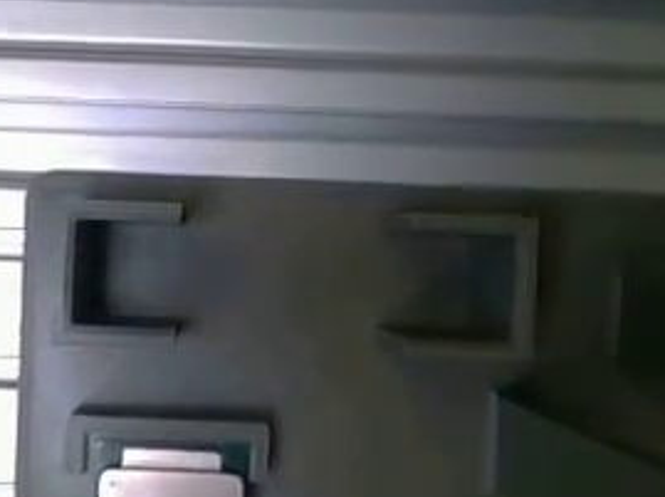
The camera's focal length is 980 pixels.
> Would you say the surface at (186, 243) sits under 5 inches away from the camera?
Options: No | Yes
No
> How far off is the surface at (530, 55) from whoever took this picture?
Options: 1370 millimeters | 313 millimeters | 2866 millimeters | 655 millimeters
313 millimeters
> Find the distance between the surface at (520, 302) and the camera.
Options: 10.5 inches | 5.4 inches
10.5 inches
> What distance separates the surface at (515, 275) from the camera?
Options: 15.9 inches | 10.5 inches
10.5 inches
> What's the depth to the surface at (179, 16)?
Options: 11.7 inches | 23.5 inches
11.7 inches
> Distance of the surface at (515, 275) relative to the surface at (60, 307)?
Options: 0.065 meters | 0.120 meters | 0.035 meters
0.120 meters
